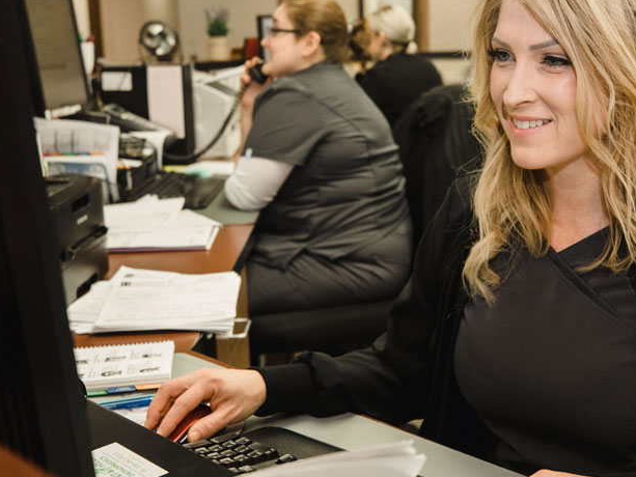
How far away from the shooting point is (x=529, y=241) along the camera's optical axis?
46.8 inches

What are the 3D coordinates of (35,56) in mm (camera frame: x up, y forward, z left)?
(531, 2423, 821)

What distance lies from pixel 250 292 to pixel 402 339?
1.21 metres

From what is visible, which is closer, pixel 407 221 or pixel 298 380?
pixel 298 380

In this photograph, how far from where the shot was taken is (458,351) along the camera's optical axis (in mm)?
1233

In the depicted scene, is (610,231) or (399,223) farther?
(399,223)

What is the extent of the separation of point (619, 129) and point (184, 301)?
37.0 inches

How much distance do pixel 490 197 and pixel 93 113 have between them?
2284 millimetres

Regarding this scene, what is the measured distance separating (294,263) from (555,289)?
149 cm

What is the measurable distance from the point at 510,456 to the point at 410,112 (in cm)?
175

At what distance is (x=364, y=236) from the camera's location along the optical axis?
2.65m

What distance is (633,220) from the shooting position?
1111 millimetres

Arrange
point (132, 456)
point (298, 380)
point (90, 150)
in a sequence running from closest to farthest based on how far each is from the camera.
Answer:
point (132, 456) < point (298, 380) < point (90, 150)

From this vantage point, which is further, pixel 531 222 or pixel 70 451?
pixel 531 222

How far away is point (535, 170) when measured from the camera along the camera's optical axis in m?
1.27

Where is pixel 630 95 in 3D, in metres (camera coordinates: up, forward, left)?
(0.19, 1.09, -0.42)

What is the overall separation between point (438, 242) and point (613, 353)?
351mm

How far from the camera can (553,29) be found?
1.09 meters

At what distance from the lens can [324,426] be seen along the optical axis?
115 centimetres

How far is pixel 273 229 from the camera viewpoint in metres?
2.76

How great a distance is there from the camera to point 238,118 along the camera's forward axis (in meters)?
4.12

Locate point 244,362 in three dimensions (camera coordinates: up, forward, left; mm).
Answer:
(-331, 2202, 195)

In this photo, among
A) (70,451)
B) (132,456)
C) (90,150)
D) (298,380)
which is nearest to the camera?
(70,451)
